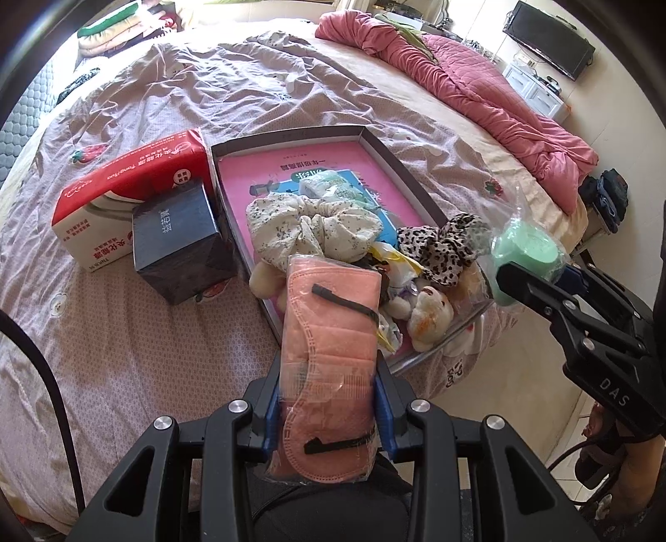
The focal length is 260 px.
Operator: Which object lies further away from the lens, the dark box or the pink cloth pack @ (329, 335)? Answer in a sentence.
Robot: Between the dark box and the pink cloth pack @ (329, 335), the more distant from the lens is the dark box.
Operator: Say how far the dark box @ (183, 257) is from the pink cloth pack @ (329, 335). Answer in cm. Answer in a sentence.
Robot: distance from the dark box @ (183, 257) to the pink cloth pack @ (329, 335) is roughly 14.0cm
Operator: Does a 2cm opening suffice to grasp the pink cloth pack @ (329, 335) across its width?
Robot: No.
